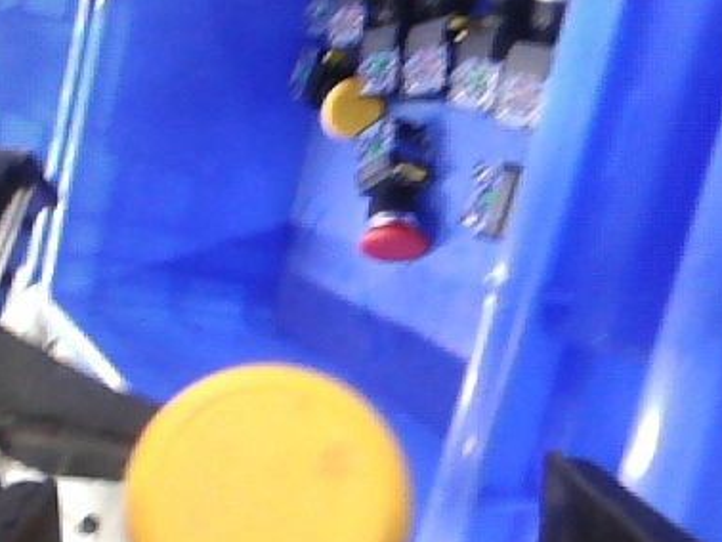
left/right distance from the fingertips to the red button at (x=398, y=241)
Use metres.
right by 0.062
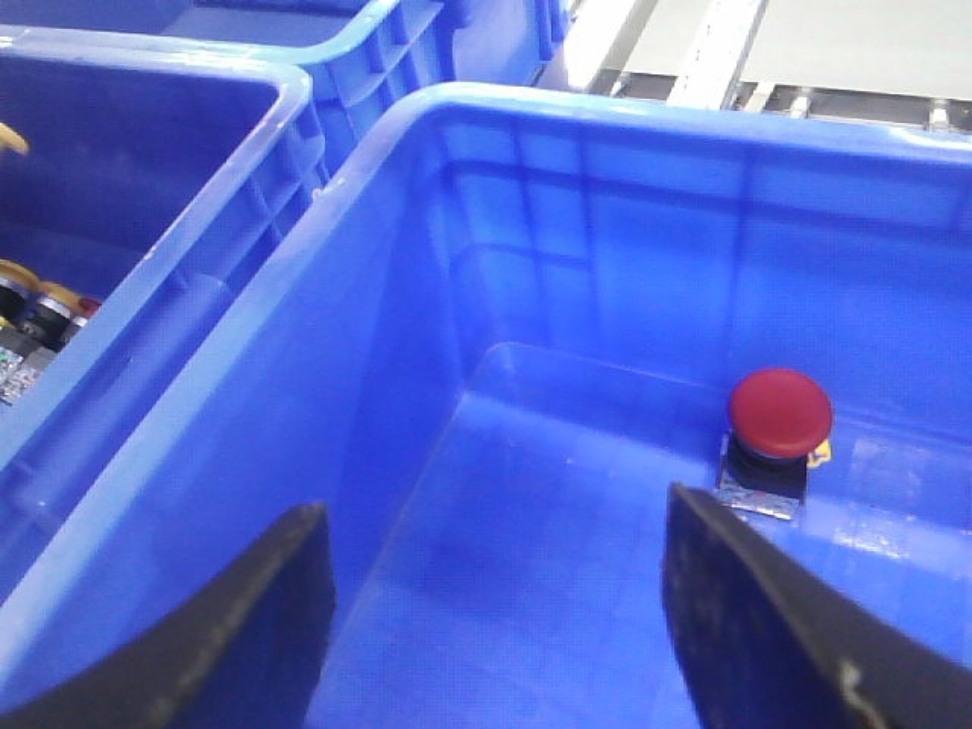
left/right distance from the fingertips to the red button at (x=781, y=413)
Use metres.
right by 0.109
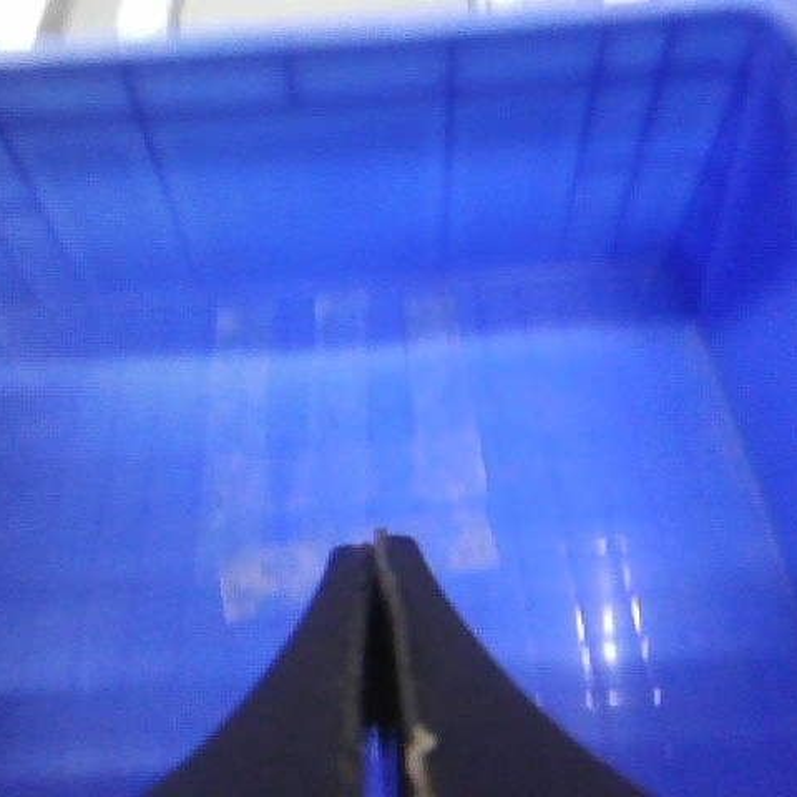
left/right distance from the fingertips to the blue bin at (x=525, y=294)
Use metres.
right by 0.084
